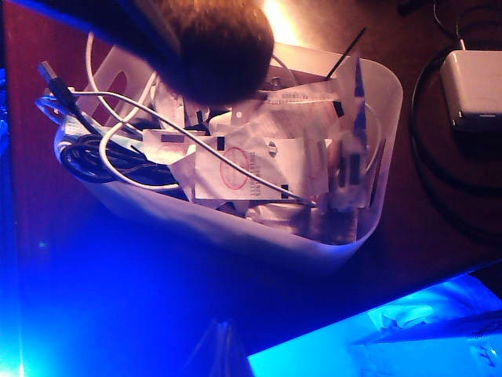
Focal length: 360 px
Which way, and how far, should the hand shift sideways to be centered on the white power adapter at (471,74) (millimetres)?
right 205
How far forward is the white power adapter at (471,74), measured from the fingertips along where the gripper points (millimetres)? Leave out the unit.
282
